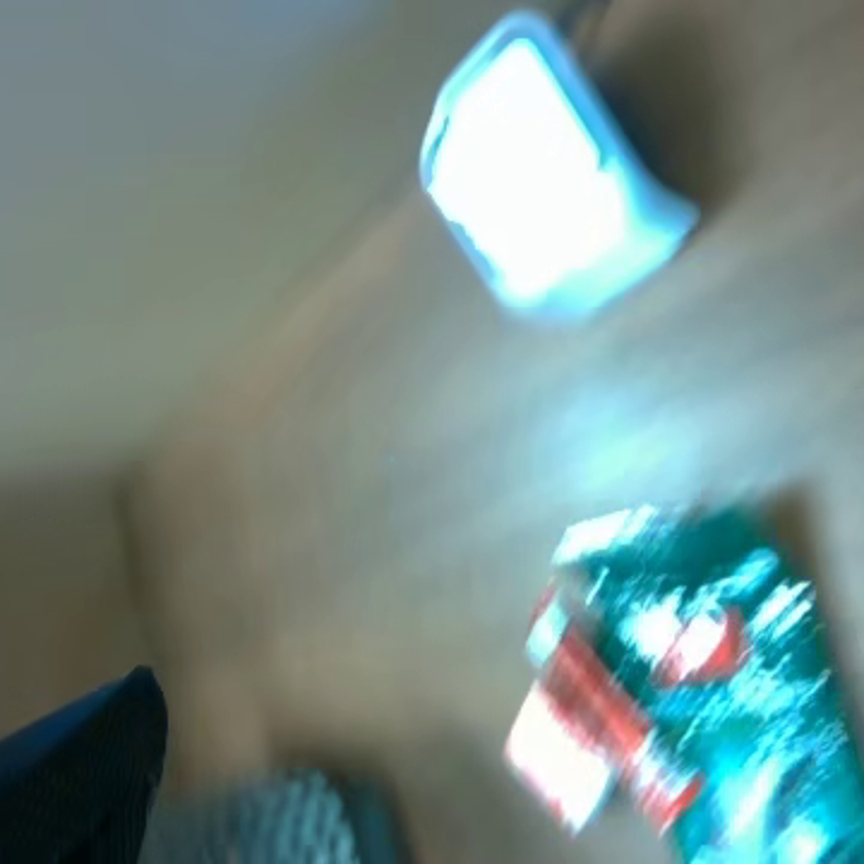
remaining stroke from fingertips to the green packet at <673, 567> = 11.4 in
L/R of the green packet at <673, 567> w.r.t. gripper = Right
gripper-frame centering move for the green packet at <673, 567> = Right by 2.8 in and down by 7.0 in
